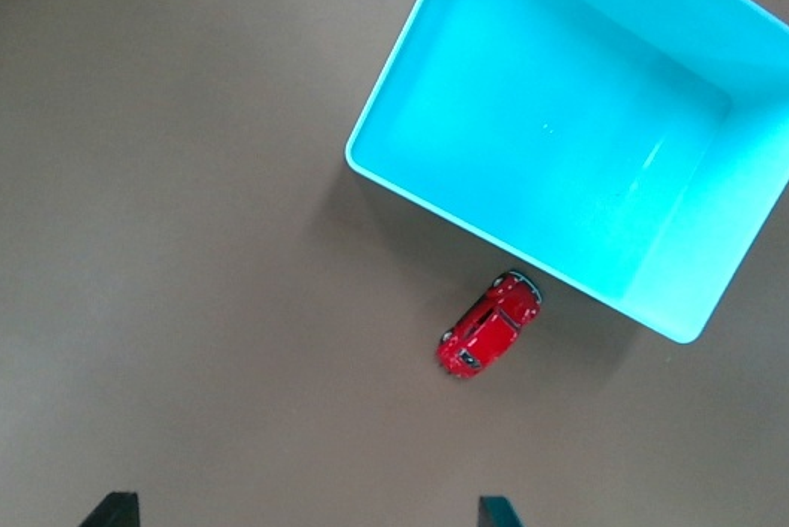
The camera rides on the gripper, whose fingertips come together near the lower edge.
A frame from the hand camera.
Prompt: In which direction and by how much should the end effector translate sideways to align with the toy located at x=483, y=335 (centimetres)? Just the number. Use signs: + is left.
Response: -11.0

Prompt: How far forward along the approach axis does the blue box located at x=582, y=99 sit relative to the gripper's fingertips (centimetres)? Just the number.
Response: 31.1

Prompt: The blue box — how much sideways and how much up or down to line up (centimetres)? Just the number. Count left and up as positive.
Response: [-19.5, 18.3]

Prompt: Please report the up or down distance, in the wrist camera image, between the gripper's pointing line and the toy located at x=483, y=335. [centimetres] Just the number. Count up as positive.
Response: 0.3

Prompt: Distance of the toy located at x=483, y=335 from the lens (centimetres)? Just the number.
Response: 42.6

